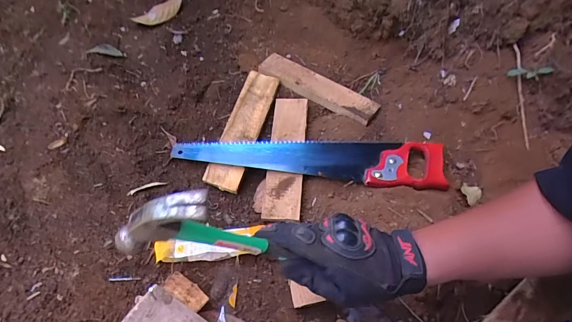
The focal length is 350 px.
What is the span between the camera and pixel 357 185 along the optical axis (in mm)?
573

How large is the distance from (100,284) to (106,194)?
5.79 inches

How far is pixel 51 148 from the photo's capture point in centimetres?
60.9

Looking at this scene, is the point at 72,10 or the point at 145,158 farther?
the point at 72,10

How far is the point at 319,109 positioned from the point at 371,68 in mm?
145

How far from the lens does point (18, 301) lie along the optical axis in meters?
0.455

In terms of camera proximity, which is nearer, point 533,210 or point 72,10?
point 533,210

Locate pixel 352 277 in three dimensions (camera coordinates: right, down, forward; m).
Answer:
(0.065, 0.113, 0.337)

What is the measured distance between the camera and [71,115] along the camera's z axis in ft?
2.165

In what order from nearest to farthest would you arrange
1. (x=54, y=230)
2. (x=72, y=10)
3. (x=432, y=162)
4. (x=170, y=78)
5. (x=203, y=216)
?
1. (x=203, y=216)
2. (x=54, y=230)
3. (x=432, y=162)
4. (x=170, y=78)
5. (x=72, y=10)

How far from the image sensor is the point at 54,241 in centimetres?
50.3

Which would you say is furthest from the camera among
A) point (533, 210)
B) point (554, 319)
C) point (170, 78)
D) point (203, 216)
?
point (170, 78)

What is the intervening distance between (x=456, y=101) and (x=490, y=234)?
0.328 m

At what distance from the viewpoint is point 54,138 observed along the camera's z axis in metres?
0.624

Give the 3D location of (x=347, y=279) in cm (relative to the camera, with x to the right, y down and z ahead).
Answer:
(5.9, 11.5, 33.6)

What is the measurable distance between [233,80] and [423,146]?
0.391m

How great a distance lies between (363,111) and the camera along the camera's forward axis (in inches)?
25.51

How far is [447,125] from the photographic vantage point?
638mm

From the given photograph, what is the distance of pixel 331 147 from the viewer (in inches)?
23.94

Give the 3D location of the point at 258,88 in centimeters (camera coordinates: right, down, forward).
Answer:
(-5.3, -14.0, 67.3)

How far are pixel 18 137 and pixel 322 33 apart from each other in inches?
24.38

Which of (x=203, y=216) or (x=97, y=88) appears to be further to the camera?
(x=97, y=88)

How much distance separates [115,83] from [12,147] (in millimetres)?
215
